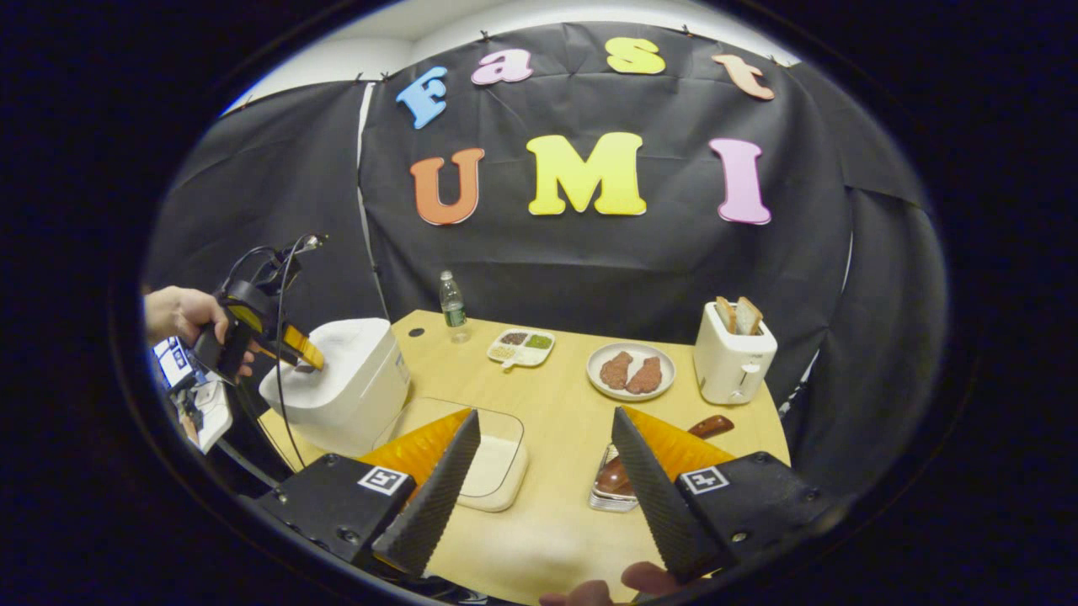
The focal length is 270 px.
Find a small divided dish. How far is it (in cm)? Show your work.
Position in the image: (522, 346)
Opposite edges: (488, 348), (551, 348)
Size in pixels = 551 - 488 = 63 px
True size ~ 17.4 cm
Distance from the camera = focal length * true size / size in pixels = 270 * 17.4 / 63 = 74.6 cm
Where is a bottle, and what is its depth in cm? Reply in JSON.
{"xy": [450, 295], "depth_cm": 72.2}
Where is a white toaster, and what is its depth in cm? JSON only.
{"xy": [731, 356], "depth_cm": 40.4}
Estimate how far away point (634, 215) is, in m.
0.730
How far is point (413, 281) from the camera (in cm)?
107.0
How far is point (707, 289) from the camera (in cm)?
72.9
